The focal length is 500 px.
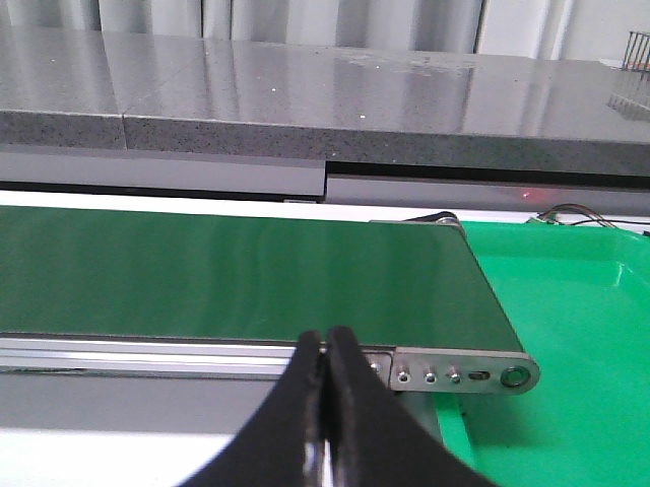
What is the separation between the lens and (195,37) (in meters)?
1.036

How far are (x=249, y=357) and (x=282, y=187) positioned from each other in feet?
1.114

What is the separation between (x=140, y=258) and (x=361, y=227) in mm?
166

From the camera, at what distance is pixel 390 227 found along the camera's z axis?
0.402 meters

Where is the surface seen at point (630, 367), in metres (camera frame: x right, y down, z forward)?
(0.230, 0.101, 0.376)

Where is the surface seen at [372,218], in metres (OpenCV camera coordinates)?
(0.058, -0.015, 0.573)

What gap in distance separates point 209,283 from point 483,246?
294mm

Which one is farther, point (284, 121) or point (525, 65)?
point (525, 65)

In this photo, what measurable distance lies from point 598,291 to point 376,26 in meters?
0.777

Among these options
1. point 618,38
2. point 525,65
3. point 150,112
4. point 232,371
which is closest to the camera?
point 232,371

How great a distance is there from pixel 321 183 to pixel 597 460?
0.387 meters

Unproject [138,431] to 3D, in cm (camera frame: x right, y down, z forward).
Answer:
(-11.1, 12.1, 30.6)

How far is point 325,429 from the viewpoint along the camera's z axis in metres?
0.092

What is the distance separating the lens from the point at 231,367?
0.278 meters

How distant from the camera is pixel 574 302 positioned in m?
0.449

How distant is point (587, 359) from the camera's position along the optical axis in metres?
0.381

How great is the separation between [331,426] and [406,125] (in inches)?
20.16

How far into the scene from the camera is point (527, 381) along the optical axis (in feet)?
0.925

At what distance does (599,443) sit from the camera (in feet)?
1.023

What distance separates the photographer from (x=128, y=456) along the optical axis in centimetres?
29.1

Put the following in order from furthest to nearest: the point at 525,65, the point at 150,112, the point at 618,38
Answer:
the point at 618,38
the point at 525,65
the point at 150,112
